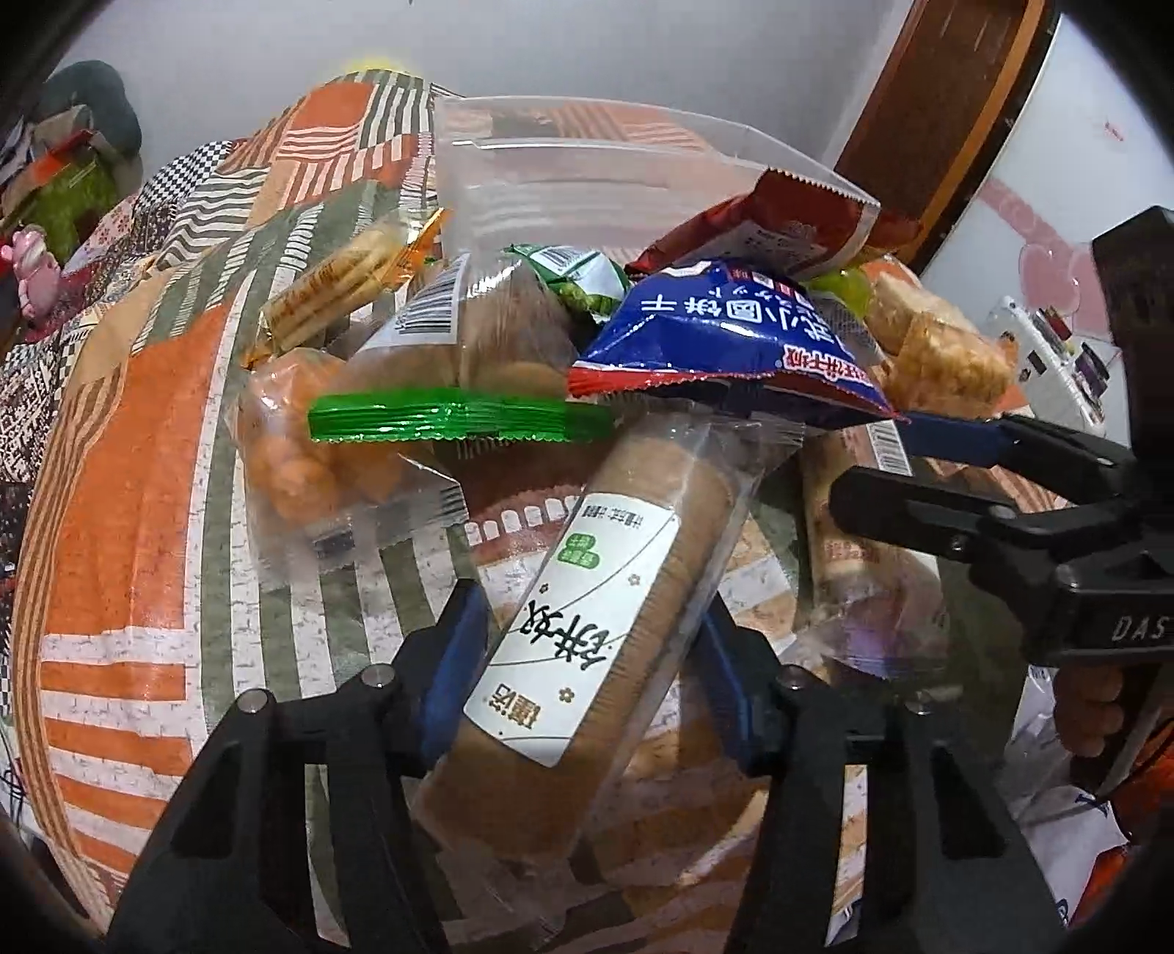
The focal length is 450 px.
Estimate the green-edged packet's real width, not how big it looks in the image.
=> 1.4 centimeters
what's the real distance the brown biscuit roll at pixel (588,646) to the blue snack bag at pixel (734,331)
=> 9.0 centimeters
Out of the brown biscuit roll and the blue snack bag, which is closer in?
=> the brown biscuit roll
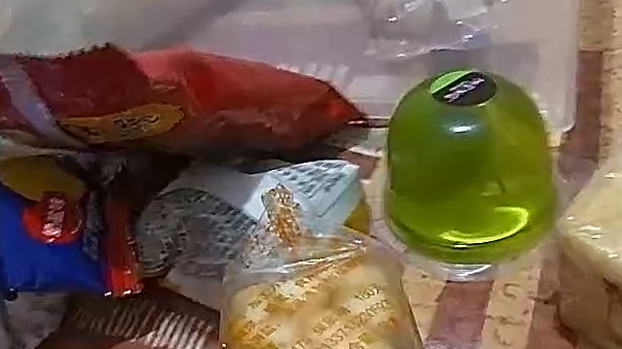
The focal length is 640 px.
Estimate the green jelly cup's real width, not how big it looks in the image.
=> 4.4 centimeters
